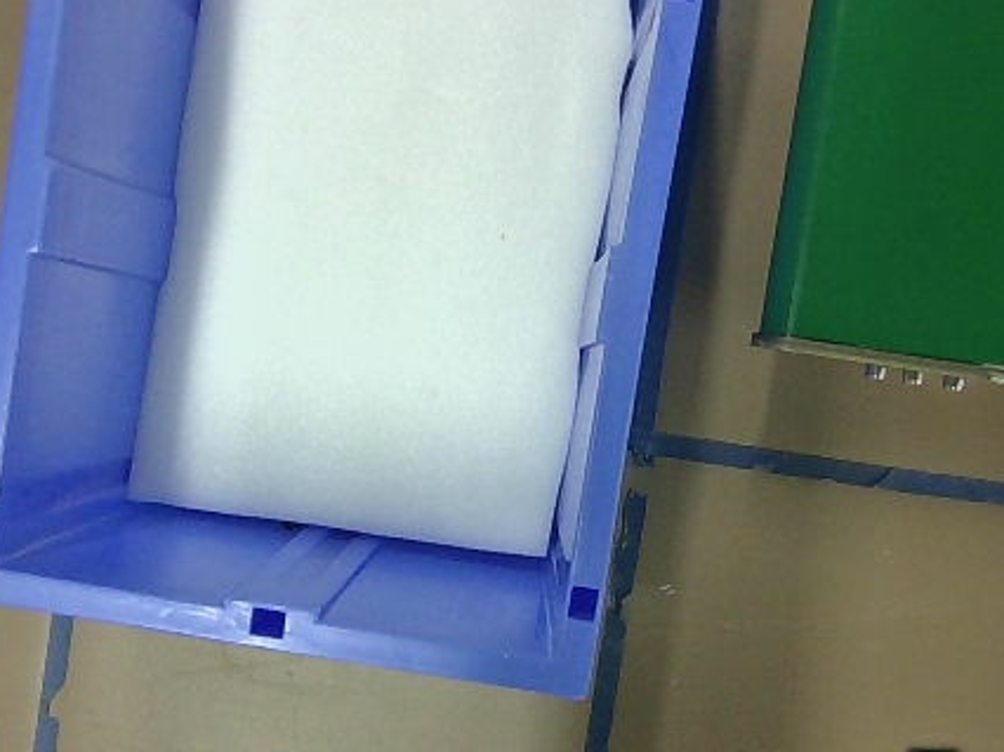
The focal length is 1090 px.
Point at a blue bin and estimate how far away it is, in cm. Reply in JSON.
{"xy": [55, 541], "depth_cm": 37.5}
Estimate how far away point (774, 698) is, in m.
0.469
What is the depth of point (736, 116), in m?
0.460
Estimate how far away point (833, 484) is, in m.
0.465
